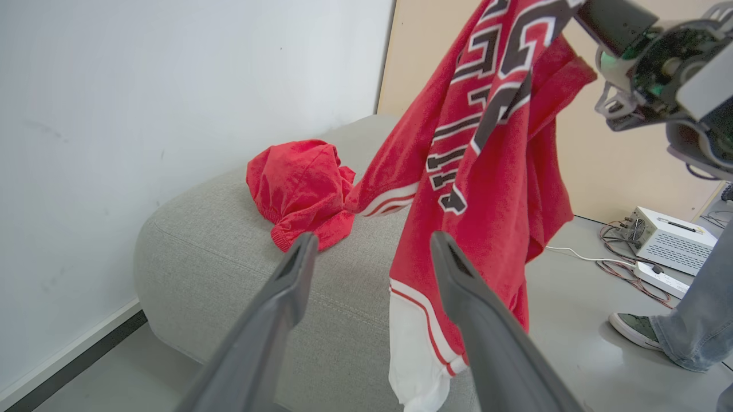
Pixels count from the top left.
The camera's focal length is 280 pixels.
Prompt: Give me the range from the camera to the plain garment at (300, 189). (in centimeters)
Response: 35.7 centimeters

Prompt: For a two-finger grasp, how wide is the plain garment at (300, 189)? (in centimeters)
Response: 15.1 centimeters

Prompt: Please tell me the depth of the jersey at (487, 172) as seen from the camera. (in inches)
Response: 6.9 inches

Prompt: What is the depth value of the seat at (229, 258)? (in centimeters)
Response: 36.8 centimeters

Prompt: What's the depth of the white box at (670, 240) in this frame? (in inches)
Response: 42.6 inches

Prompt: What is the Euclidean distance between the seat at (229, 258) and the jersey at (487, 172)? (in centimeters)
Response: 33.2 centimeters

